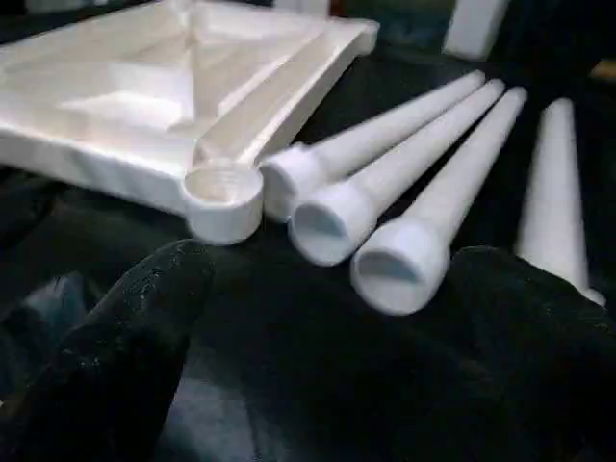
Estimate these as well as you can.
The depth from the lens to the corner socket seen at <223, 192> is 25.8 centimeters.
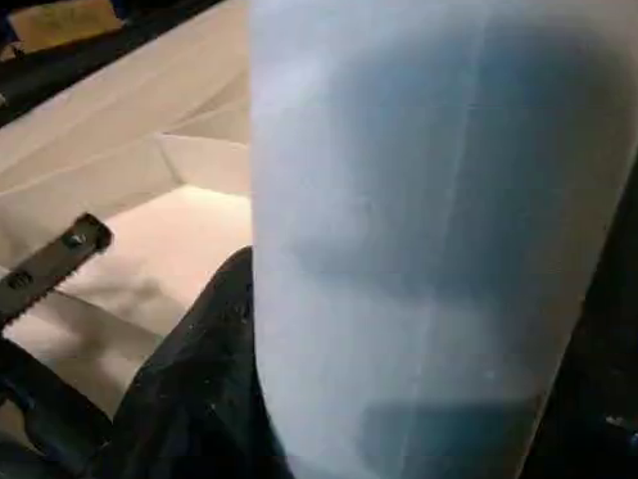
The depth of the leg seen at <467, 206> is 4.8 centimeters.
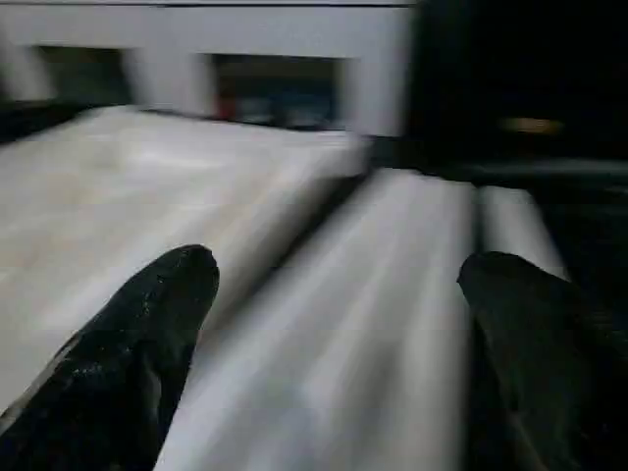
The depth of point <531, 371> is 7.0 centimeters.
